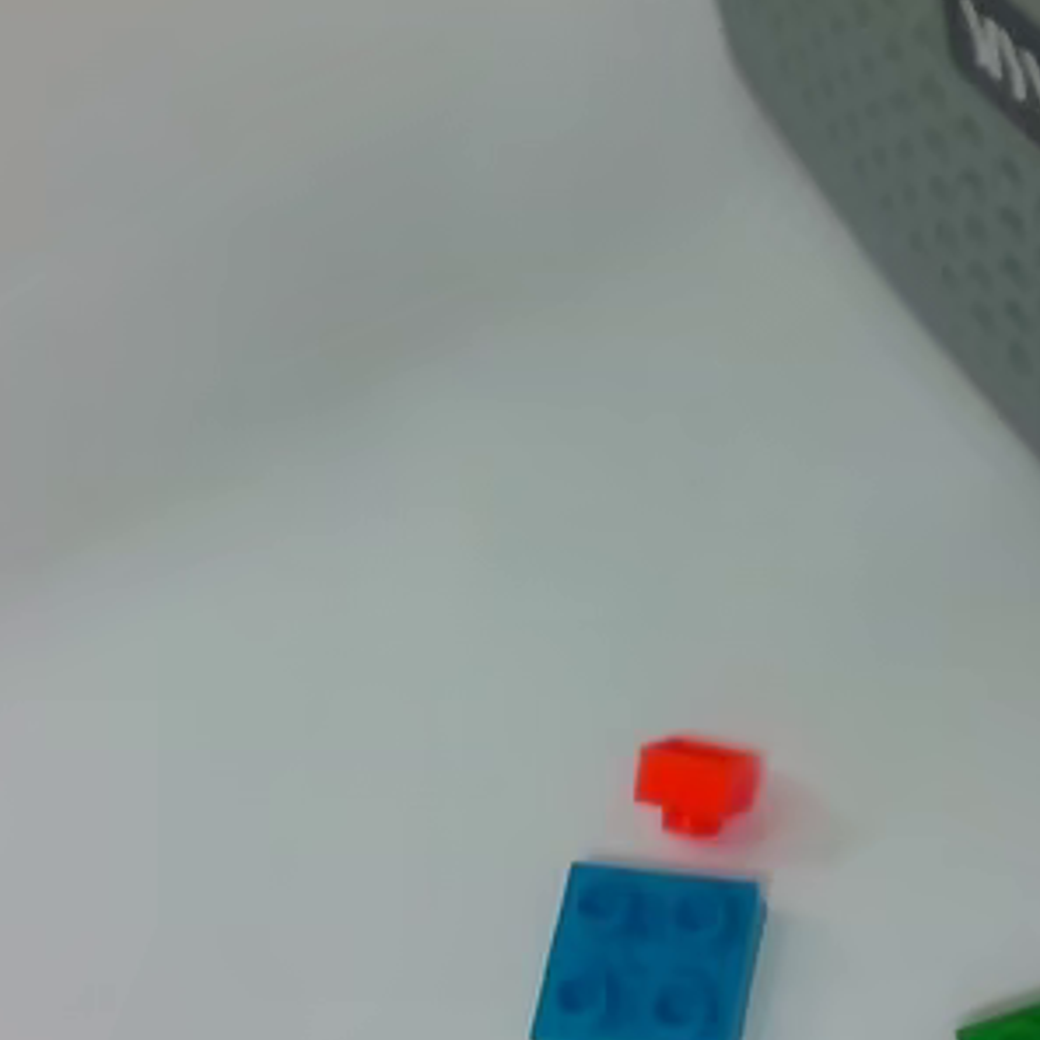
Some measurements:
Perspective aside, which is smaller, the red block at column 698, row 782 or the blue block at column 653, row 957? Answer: the red block
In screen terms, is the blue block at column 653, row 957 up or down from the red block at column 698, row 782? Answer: down
